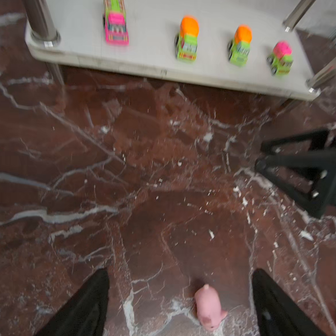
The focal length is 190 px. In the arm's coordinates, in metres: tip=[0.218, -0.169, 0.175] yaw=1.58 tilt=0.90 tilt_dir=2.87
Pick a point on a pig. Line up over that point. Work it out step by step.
Pig: at (207, 309)
Going straight down, the gripper lands at: (134, 266)
Offset right in the image ≈ 0.086 m
Offset up in the image ≈ -0.045 m
Image right, in the arm's axes = (cos(yaw), sin(yaw)) = (cos(1.58), sin(1.58)) = (-0.009, 1.000)
Image up, in the arm's axes = (-sin(yaw), cos(yaw)) = (-1.000, -0.009)
Move = offset right × image right + offset up × image up = 0.086 × (-0.009, 1.000) + (-0.045) × (-1.000, -0.009) = (0.044, 0.086) m
New position = tip + move = (0.218, -0.169) + (0.044, 0.086) = (0.262, -0.083) m
Length of the move = √(0.044² + 0.086²) = 0.097 m
Lined up to begin with (within 0.02 m)? 0.097 ≥ 0.02, so no
